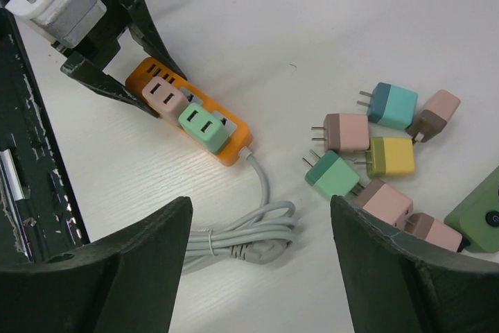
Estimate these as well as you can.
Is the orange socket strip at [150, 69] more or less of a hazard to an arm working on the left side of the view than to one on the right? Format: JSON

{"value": "more"}

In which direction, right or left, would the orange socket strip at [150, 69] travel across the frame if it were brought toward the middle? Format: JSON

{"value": "right"}

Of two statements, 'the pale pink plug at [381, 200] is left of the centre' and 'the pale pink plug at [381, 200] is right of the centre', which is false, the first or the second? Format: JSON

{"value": "the first"}

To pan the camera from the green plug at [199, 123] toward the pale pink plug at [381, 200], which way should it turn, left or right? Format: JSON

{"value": "right"}

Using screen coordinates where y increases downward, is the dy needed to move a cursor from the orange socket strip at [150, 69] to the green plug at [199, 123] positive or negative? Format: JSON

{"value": "positive"}

